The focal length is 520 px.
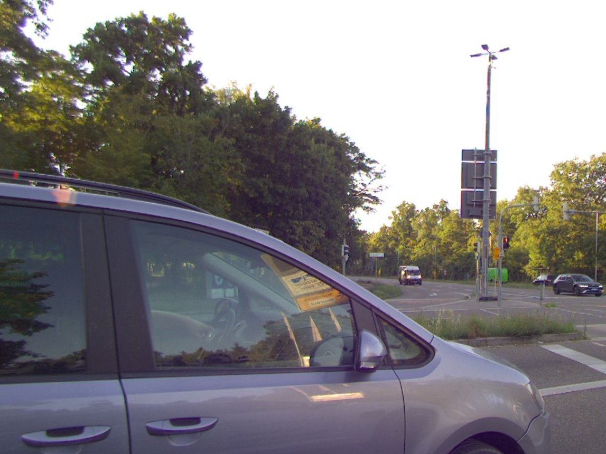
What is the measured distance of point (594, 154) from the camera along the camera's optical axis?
73226mm

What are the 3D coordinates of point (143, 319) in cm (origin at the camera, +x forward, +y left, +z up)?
(277, 81, -46)

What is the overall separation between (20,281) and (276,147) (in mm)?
37122

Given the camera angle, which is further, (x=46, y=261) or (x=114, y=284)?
(x=114, y=284)

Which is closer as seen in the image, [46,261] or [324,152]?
[46,261]

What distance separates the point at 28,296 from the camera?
1.62 m

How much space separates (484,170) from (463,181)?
146cm

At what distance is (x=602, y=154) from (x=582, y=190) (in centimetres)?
582

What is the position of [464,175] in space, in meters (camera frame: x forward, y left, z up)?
(31.28, -9.94, 3.10)

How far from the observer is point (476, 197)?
3077 centimetres

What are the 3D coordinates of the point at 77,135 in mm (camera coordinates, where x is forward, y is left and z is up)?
(45230, 17933, 6971)

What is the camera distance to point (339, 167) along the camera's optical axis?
54394 millimetres

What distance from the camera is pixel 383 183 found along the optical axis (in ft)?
224

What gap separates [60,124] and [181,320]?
44452 mm

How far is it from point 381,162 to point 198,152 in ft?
139

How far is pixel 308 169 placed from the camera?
3898cm

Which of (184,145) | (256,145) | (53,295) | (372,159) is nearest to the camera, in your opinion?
(53,295)

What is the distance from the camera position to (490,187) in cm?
3084

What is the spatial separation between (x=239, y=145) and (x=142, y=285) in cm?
3487

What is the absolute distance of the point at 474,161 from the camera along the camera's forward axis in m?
31.1

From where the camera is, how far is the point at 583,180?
70.8 m

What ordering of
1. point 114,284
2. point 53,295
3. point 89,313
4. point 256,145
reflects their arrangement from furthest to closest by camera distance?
point 256,145 → point 89,313 → point 114,284 → point 53,295

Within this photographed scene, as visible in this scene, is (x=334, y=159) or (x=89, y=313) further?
(x=334, y=159)
